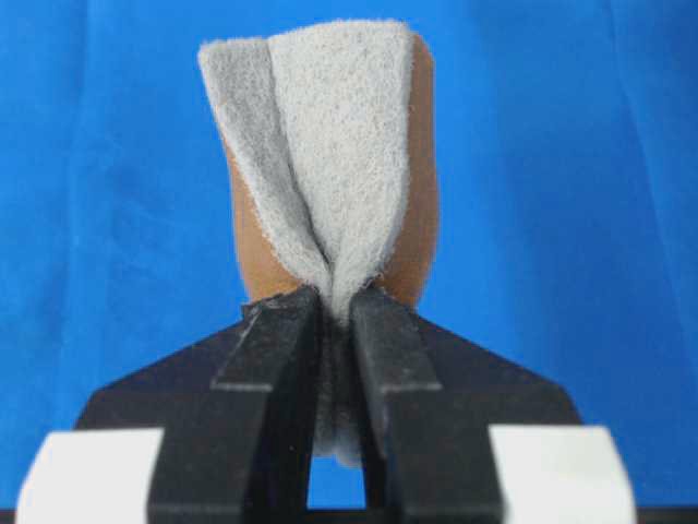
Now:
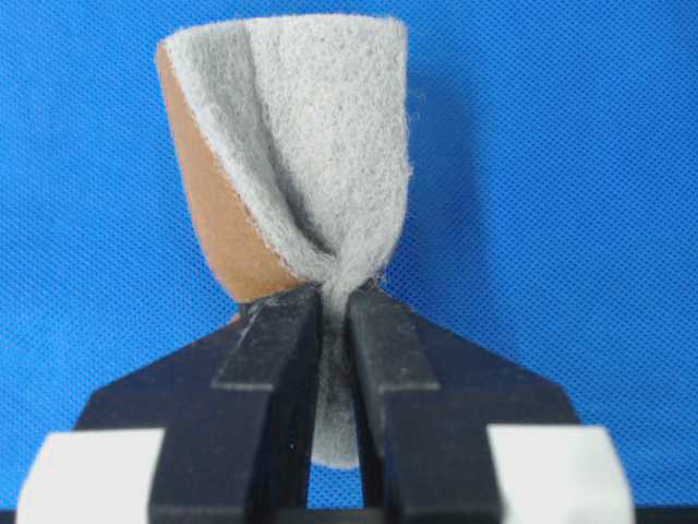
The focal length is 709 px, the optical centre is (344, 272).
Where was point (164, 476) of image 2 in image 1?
on the gripper
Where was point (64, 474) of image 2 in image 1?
on the gripper
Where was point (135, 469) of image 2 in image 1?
on the gripper
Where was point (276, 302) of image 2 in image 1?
on the gripper
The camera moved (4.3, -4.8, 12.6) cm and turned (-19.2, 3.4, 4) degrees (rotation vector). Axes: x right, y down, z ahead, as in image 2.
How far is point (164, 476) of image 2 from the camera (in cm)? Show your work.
Match in image 1: it moves with the camera, so can't triangulate
Depth ≈ 6.9 cm
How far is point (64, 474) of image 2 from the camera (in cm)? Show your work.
Match in image 1: it moves with the camera, so can't triangulate
Depth ≈ 6.9 cm
